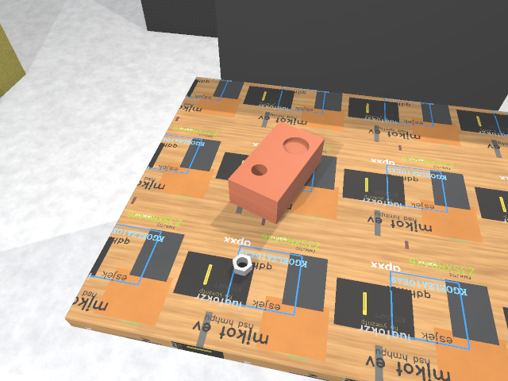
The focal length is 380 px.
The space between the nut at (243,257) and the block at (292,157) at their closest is 8 centimetres.
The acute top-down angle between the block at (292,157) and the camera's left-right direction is 58°.
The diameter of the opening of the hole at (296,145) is 4 centimetres.
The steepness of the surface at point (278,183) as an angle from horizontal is 0°.
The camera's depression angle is 49°.
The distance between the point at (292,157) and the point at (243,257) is 18 centimetres.
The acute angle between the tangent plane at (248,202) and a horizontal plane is 90°.
